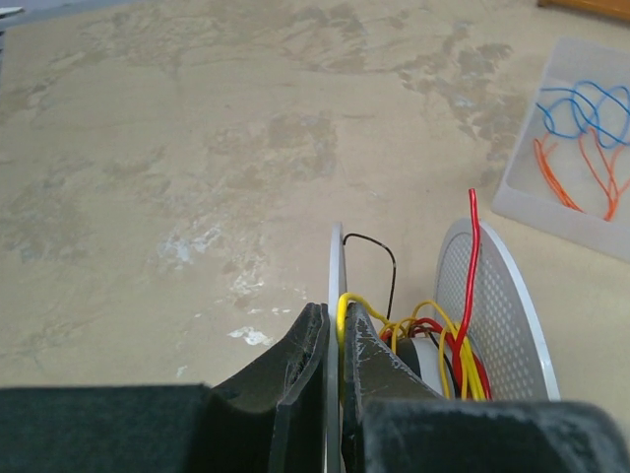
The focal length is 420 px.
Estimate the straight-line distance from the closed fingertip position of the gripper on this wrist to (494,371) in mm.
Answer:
62

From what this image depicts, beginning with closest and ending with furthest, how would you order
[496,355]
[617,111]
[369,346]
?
[369,346] → [496,355] → [617,111]

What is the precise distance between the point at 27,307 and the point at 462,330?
1.462 feet

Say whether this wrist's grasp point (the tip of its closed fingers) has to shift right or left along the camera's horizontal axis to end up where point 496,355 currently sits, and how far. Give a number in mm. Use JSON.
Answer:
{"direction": "right", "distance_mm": 58}

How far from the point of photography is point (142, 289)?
43.3 cm

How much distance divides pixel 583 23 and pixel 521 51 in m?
0.079

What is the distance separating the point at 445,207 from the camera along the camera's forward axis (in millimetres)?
400

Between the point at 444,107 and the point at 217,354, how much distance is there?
333 mm

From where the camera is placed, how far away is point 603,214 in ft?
1.196

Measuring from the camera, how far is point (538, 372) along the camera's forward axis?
4.78 inches

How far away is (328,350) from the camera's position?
0.345 feet

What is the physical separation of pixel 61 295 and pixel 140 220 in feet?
0.342

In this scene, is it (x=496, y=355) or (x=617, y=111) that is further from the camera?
(x=617, y=111)

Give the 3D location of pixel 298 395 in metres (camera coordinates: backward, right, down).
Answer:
(-0.071, -0.003, 0.026)

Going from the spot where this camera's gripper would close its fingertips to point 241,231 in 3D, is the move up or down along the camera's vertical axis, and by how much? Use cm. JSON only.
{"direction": "up", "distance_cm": 3.2}

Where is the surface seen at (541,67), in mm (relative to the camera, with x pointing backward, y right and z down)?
(-428, 243, -181)

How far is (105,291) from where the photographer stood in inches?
17.28

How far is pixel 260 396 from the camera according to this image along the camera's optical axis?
7.1cm

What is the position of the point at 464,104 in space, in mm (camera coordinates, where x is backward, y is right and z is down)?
(-430, 157, -138)

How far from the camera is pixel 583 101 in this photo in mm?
400

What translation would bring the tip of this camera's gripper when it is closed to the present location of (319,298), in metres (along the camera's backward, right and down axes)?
(-0.248, -0.004, 0.031)

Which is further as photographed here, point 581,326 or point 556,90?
point 556,90

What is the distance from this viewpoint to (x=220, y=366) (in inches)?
15.50

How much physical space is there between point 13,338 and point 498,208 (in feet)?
1.587

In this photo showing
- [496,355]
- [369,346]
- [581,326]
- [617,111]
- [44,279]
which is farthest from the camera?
[44,279]

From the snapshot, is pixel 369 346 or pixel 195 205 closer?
pixel 369 346

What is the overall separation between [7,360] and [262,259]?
0.262 metres
